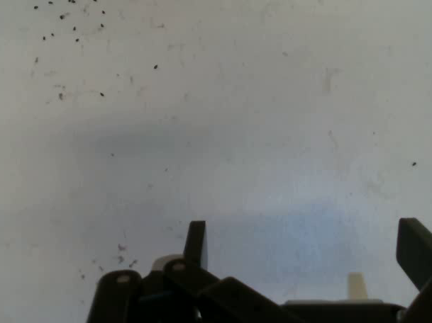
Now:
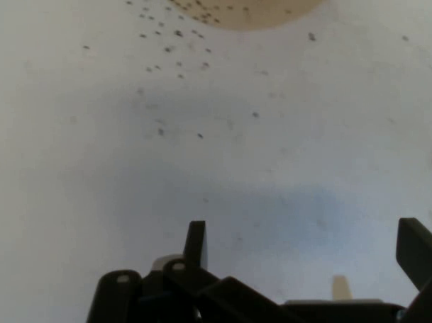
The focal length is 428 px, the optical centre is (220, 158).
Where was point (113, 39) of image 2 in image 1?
[5, 13]
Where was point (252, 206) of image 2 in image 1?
[162, 154]
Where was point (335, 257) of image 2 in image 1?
[246, 188]
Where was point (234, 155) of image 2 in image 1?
[139, 108]
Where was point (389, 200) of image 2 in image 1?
[292, 128]
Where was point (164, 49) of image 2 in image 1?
[59, 15]
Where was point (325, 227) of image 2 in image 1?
[235, 161]
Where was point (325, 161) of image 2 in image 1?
[230, 101]
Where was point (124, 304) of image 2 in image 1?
on the gripper
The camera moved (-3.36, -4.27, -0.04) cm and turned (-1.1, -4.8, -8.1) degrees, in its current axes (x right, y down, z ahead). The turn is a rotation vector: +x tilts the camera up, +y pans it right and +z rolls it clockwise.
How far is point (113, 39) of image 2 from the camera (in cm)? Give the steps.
Match in image 1: (5, 13)
Lens distortion: small
With the camera's turn undone = (5, 13) rotated by (1.1, 4.8, 8.1) degrees = (69, -17)
Disparity in y = -17 - 39 = -56 px
Pixels from centre = -17 - 158 = -175 px
Depth = (focal length * move down - pixels from centre * move ahead) / disparity = (428 * (-4.27) - (-175) * (-0.04)) / (-56) = (-1827.56 - 7) / (-56) = -1834.56 / (-56) = 32.8 cm
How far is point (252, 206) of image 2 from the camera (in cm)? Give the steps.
Match in image 1: (162, 154)
Lens distortion: small
With the camera's turn undone = (162, 154) rotated by (1.1, 4.8, 8.1) degrees = (200, 140)
Disparity in y = 140 - 206 = -66 px
Pixels from centre = 140 - 158 = -18 px
Depth = (focal length * move down - pixels from centre * move ahead) / disparity = (428 * (-4.27) - (-18) * (-0.04)) / (-66) = (-1827.56 - 0.72) / (-66) = -1828.28 / (-66) = 27.7 cm
